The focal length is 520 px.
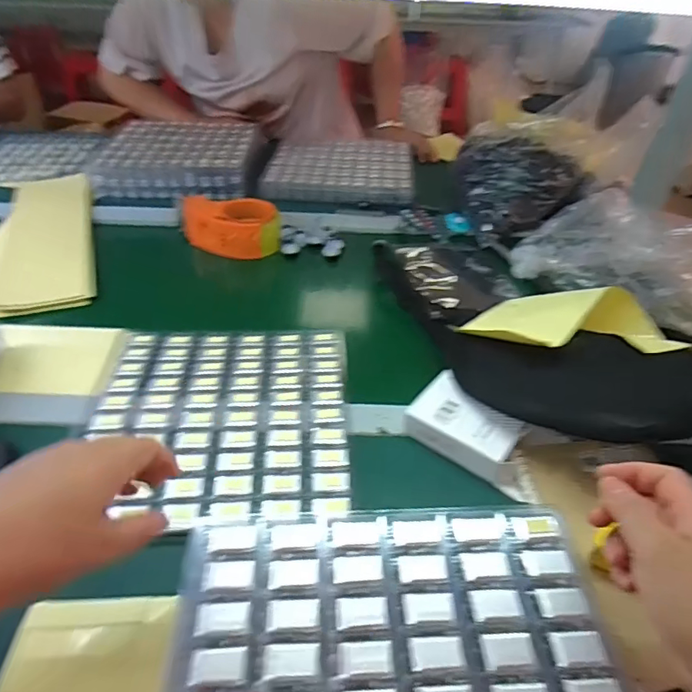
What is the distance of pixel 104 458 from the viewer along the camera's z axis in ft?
0.914

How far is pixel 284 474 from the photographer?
1.523 feet

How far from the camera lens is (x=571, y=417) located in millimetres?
546

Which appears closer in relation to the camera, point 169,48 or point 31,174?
point 31,174

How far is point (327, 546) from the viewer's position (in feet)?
1.172

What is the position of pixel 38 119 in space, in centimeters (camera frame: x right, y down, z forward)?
(-126.3, -93.1, 212.8)

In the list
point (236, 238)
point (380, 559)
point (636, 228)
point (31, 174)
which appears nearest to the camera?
point (380, 559)

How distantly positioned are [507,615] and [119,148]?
3.145 ft

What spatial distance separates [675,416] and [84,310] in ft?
2.208

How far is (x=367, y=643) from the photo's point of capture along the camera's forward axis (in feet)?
1.020

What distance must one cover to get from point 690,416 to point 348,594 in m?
0.348

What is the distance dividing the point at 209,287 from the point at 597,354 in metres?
0.525

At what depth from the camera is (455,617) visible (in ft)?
1.062

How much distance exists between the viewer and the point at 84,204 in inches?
33.17

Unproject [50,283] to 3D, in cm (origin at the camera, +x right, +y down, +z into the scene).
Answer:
(-40.6, -8.6, 71.2)

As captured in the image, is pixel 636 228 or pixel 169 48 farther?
pixel 169 48

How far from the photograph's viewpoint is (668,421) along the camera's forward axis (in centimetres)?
47.4

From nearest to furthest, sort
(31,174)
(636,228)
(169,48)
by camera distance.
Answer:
(636,228) < (31,174) < (169,48)

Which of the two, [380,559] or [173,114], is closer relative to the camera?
[380,559]

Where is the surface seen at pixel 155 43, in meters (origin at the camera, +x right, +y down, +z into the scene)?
(-0.393, -0.625, 1.070)

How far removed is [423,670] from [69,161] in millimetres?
1076

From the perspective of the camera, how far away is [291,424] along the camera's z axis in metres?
0.507

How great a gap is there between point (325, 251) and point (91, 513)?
0.574m
